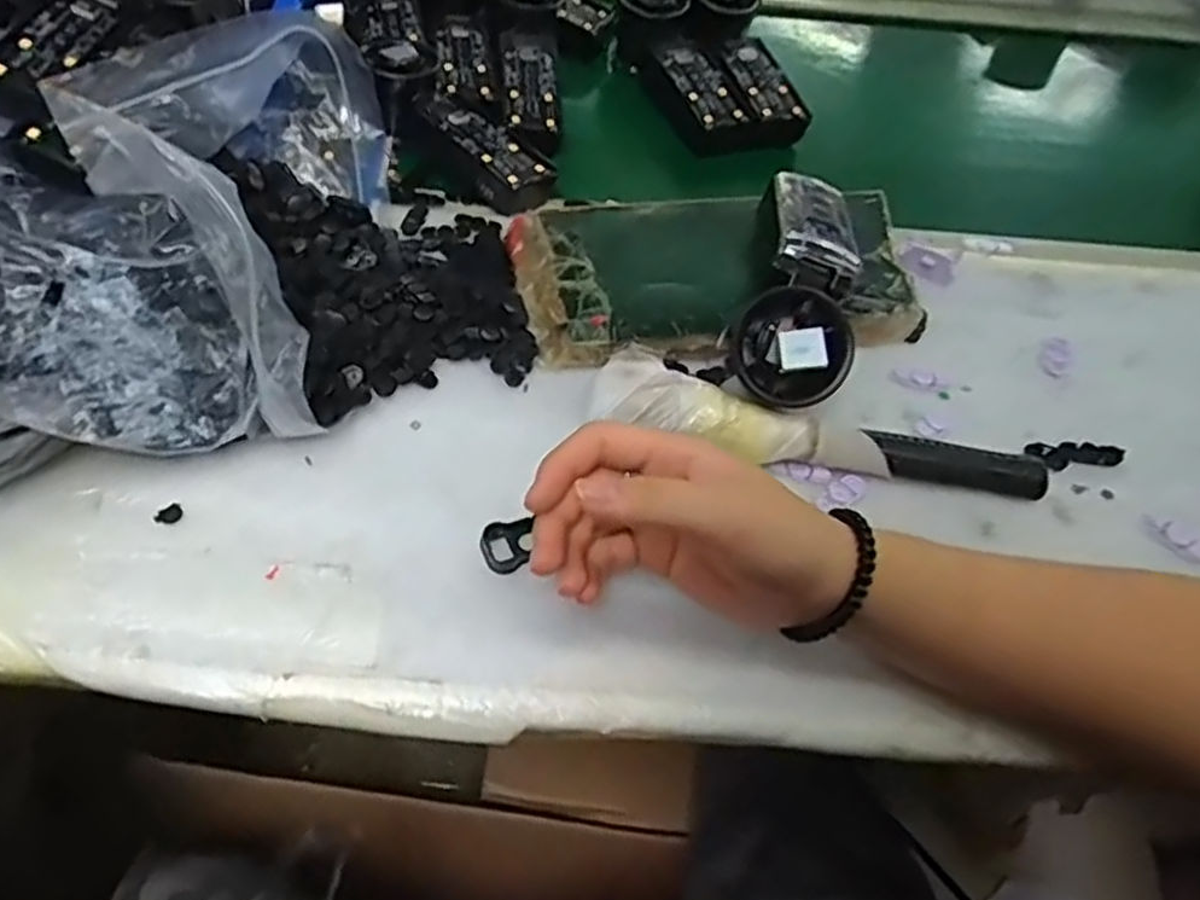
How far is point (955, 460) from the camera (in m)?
0.40
